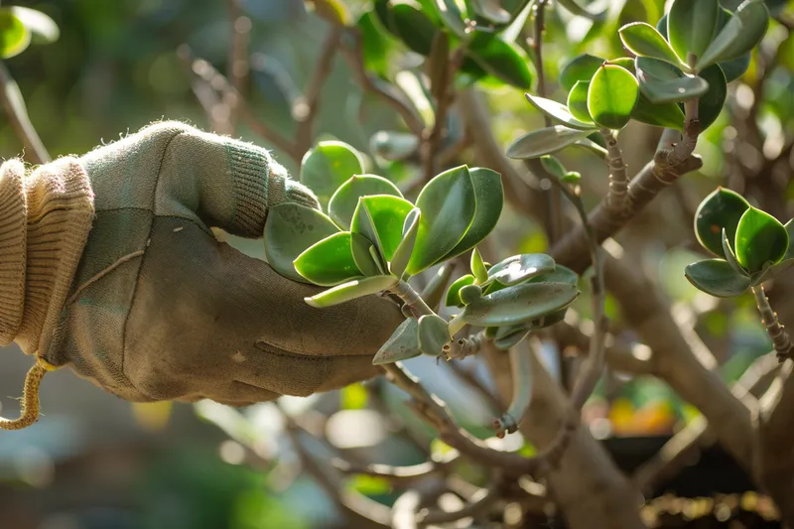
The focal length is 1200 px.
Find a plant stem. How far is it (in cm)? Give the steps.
Location: (615, 172)
Endpoints: (608, 129), (620, 208)
Size in the image = sqrt((620 - 608)^2 + (208 - 129)^2) = 80 px
Real size: about 3.9 cm
Distance from the camera = focal length * real size / size in the image = 1200 * 3.9 / 80 = 58.5 cm
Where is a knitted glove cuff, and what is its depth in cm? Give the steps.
Location: (52, 245)
Endpoints: (36, 350), (67, 158)
Size in the image = sqrt((67 - 36)^2 + (350 - 158)^2) = 194 px
Real size: about 9.1 cm
Distance from the camera = focal length * real size / size in the image = 1200 * 9.1 / 194 = 56.3 cm
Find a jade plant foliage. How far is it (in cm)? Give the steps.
Location: (413, 245)
Endpoints: (276, 206), (568, 305)
Size in the image = sqrt((568 - 276)^2 + (305 - 206)^2) = 308 px
Real size: about 13.7 cm
Distance from the camera = focal length * real size / size in the image = 1200 * 13.7 / 308 = 53.4 cm
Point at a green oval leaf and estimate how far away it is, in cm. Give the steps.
Location: (519, 304)
Endpoints: (460, 318), (578, 291)
Size in the image = sqrt((578 - 460)^2 + (318 - 291)^2) = 121 px
Real size: about 5.3 cm
Distance from the camera = focal length * real size / size in the image = 1200 * 5.3 / 121 = 52.6 cm
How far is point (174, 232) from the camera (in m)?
0.559
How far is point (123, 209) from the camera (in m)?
0.564
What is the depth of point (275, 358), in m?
0.580
